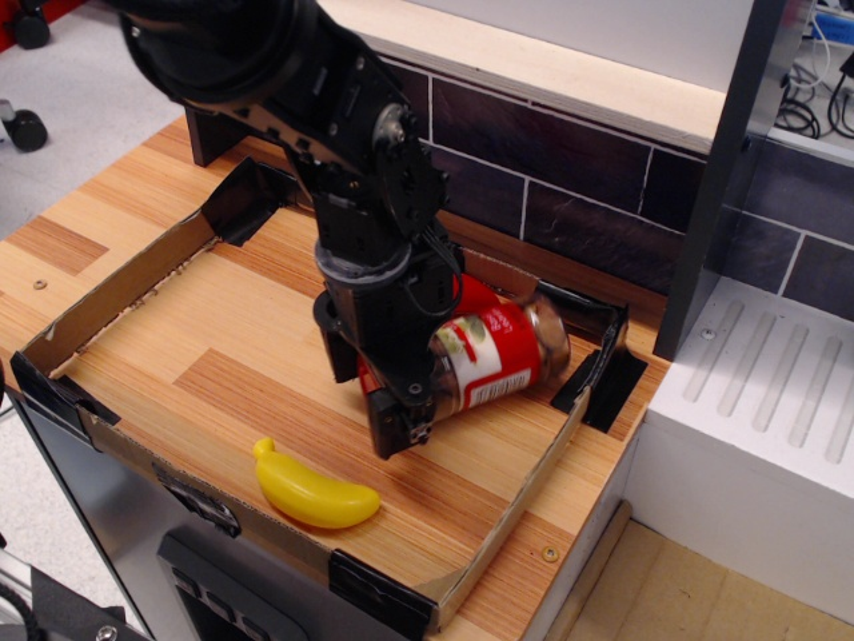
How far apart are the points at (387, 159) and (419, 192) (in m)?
0.035
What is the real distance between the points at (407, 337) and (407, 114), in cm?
11.1
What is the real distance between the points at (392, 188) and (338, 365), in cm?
15.1
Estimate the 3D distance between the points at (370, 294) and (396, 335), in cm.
3.3
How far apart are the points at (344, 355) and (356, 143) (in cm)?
17.2
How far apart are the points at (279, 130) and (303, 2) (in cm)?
5.0
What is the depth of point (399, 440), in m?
0.386
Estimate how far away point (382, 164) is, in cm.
27.1
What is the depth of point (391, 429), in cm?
35.9
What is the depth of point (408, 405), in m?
0.333
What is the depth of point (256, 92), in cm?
20.1
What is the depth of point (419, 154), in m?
0.291
